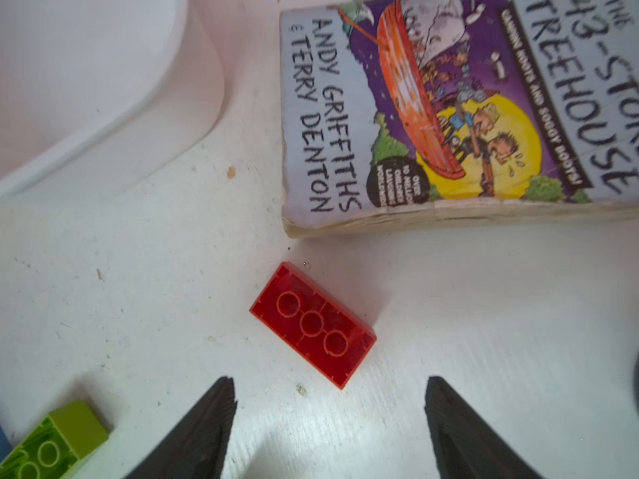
(1) Is the upturned red brick at (312, 324) too wide to grasp if the fingers open to 6.7 centimeters? Format: JSON
Solution: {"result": false}
(2) The upturned red brick at (312, 324) stays where it is. Does the paperback book need to be moved left or right to reach it? Format: JSON
Solution: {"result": "left"}
(3) With the paperback book as the reference, is the upturned red brick at (312, 324) down or up on screen? Format: JSON
Solution: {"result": "down"}
